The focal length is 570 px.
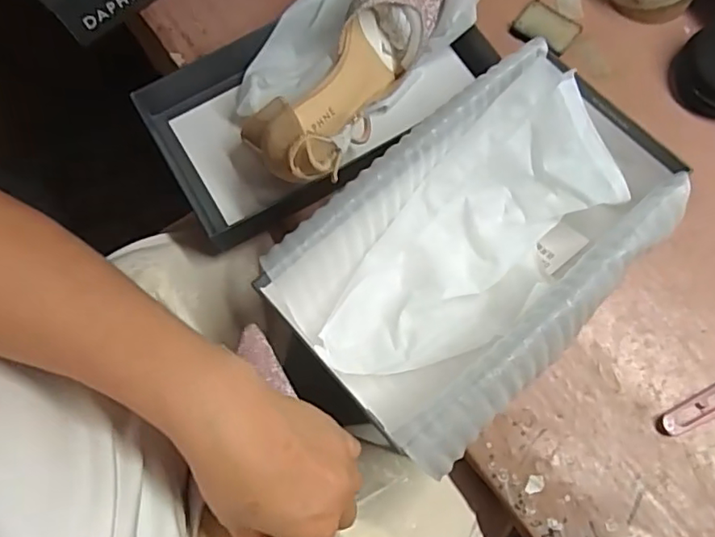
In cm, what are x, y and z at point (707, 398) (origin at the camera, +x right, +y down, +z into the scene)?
(28.6, 10.6, 43.2)

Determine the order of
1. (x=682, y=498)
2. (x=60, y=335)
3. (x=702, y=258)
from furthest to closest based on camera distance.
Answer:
(x=702, y=258), (x=682, y=498), (x=60, y=335)

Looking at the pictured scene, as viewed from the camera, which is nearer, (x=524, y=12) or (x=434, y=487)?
(x=434, y=487)

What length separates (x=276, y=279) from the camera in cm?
42.2

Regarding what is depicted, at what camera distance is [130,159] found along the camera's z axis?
1.331 metres

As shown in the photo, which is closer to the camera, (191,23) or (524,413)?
(524,413)

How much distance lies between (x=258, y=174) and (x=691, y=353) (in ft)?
1.344

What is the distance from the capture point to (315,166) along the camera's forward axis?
425 mm

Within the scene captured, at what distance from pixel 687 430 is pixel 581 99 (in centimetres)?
27.8

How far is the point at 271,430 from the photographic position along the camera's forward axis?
0.297 meters

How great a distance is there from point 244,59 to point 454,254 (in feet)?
0.929

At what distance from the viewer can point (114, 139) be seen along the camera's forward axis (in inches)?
50.90

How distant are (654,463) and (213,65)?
520mm

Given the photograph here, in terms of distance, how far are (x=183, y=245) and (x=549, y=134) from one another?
340 millimetres

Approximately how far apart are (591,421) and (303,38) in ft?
1.434

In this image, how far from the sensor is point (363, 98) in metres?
0.521

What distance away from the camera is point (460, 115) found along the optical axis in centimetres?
43.5

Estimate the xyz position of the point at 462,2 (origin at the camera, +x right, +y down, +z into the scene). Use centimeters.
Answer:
(9.8, -24.5, 51.4)

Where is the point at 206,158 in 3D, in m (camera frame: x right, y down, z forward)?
(-0.137, -0.102, 0.546)

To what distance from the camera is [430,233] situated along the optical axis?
44.9cm

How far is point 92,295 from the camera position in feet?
0.996

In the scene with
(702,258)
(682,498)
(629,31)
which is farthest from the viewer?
(629,31)

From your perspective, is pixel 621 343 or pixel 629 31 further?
pixel 629 31
